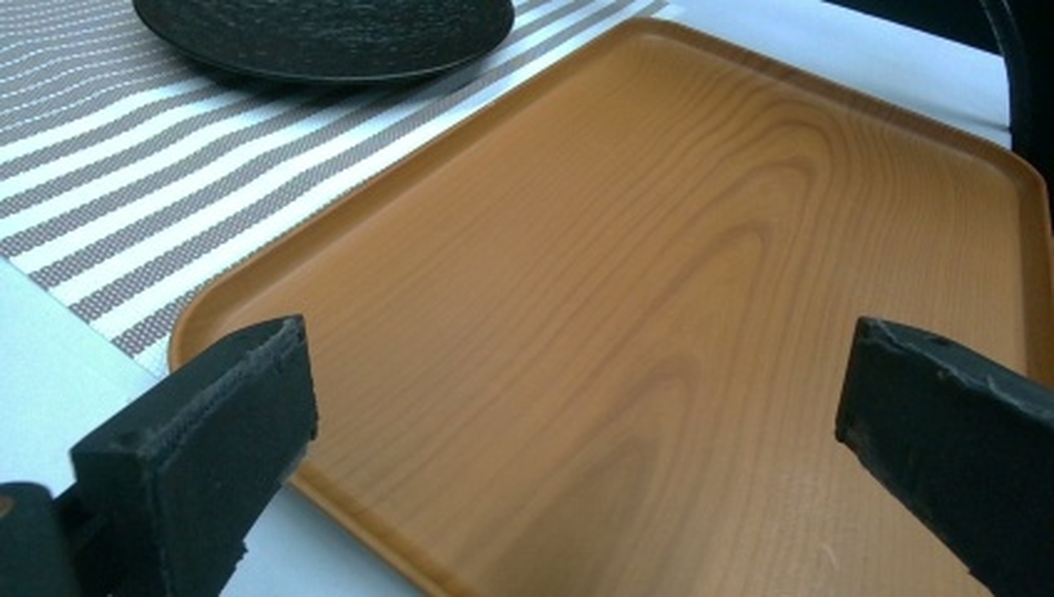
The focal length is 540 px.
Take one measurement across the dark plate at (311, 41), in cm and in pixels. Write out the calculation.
Actual span ≈ 16.7 cm
Edge pixels: (167, 41), (500, 41)
Span in the image = 500 − 167 = 333 px
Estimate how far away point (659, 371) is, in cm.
19.2
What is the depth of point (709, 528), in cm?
15.7
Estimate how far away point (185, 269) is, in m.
0.199
